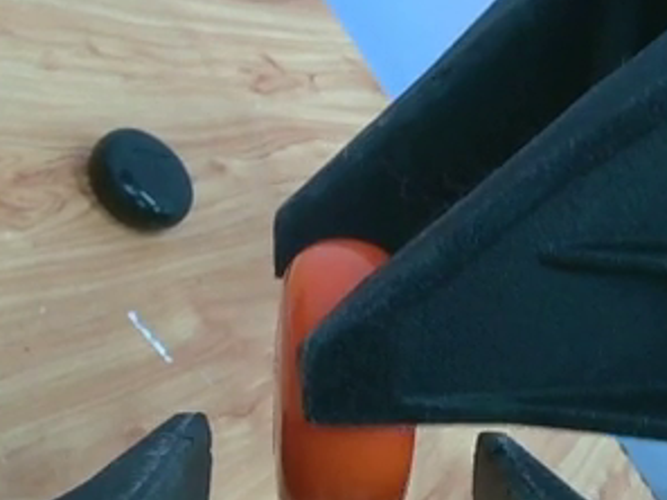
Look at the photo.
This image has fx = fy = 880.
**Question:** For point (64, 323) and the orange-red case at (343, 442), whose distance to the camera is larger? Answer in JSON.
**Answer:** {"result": "point (64, 323)"}

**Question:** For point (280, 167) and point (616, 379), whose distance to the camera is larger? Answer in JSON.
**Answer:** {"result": "point (280, 167)"}

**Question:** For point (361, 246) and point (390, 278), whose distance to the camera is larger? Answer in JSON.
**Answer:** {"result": "point (361, 246)"}

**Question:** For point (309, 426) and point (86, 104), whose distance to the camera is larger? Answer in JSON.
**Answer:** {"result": "point (86, 104)"}

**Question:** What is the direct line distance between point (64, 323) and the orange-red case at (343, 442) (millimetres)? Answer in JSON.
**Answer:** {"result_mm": 233}

